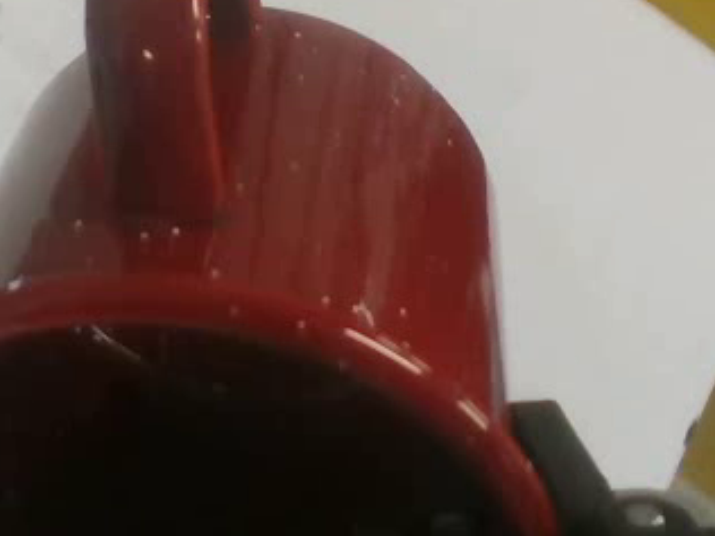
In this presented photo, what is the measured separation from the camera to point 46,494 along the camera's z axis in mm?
206

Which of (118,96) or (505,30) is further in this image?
(505,30)

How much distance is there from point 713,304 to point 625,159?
68mm

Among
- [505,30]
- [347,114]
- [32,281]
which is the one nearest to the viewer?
[32,281]

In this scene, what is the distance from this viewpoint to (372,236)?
15.2 cm

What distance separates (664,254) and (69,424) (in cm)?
37.4

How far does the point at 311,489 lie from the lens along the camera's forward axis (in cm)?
21.7

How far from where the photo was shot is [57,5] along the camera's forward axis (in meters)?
0.479

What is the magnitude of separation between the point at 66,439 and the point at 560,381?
305mm

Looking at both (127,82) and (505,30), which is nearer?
(127,82)

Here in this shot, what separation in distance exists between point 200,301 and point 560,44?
472 mm

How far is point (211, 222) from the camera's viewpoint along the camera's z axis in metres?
0.142

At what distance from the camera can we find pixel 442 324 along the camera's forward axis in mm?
149

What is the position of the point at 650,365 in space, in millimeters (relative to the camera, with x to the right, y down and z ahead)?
(107, 36, 515)

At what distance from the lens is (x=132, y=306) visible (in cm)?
13.1

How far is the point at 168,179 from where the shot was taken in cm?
14.0

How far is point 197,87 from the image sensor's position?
138mm

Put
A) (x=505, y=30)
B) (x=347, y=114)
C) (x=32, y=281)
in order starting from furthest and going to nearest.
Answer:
1. (x=505, y=30)
2. (x=347, y=114)
3. (x=32, y=281)

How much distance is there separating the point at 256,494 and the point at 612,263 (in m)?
0.335

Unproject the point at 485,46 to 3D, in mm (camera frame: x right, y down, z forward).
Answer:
(52, -90, 562)

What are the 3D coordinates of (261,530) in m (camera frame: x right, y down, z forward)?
(-0.015, 0.042, 0.216)

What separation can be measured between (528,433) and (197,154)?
0.055 meters

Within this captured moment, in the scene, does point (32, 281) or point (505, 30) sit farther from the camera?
point (505, 30)
